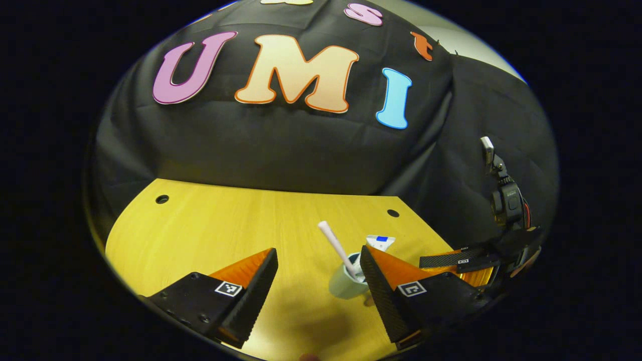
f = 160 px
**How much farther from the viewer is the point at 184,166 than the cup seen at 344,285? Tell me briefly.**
Around 0.201 m deeper.

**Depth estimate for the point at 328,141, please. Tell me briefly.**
It's about 0.562 m away.

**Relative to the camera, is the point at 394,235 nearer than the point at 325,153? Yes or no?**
Yes.

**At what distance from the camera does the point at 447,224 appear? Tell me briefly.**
That's 0.598 m.

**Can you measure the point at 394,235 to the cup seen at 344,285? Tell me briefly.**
That's roughly 0.332 m.

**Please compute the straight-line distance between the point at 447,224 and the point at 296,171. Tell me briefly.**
roughly 0.781 m

